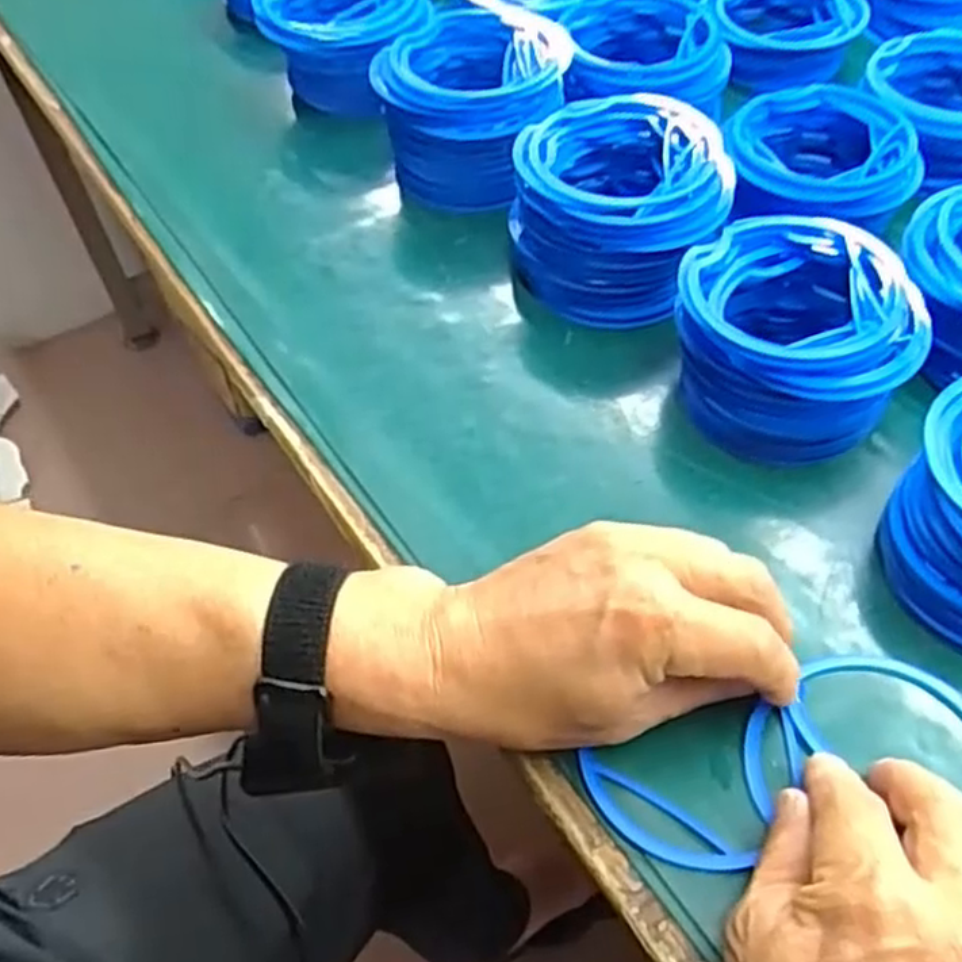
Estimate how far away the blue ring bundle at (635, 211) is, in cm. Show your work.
Opposite edges: (620, 96), (620, 330)
Real span ≈ 12.2 cm
Span in the image = 330 − 96 = 234 px
Focal length ≈ 940 px
Depth = focal length × real span / span in the image = 940 × 12.2 / 234 = 49.0 cm
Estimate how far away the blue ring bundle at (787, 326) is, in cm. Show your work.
Opposite edges: (678, 337), (931, 337)
Real span ≈ 11.7 cm
Span in the image = 931 − 678 = 253 px
Depth = focal length × real span / span in the image = 940 × 11.7 / 253 = 43.5 cm
